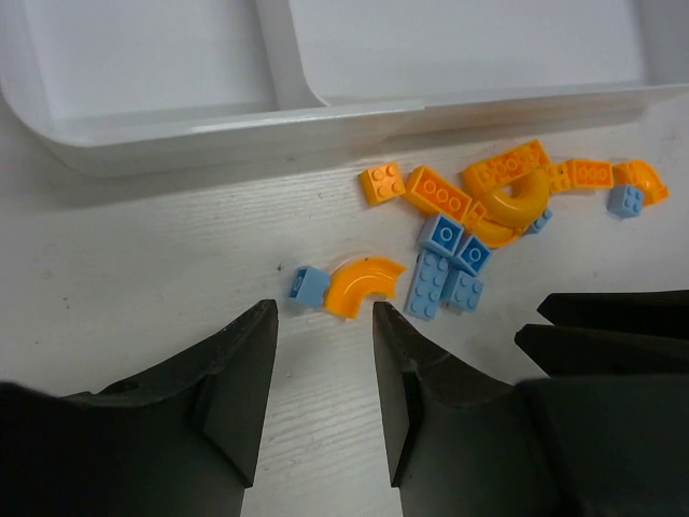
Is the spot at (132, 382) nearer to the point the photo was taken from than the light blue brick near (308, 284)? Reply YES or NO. YES
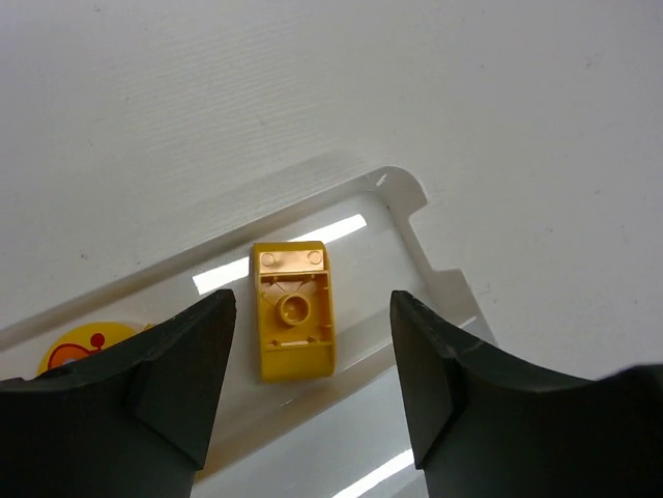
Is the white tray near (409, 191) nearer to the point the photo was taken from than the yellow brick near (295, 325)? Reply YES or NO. NO
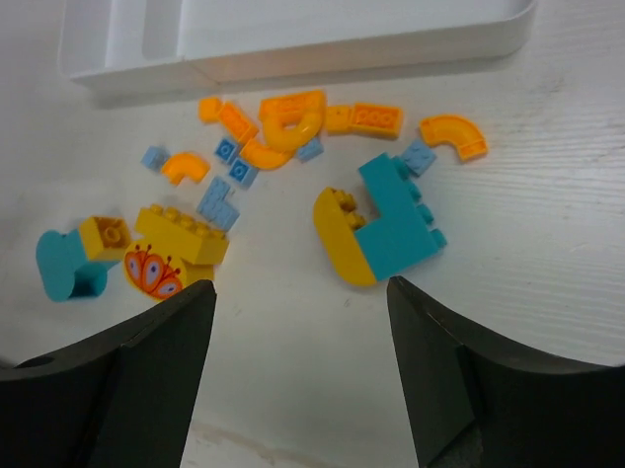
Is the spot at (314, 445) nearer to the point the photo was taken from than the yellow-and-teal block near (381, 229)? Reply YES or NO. NO
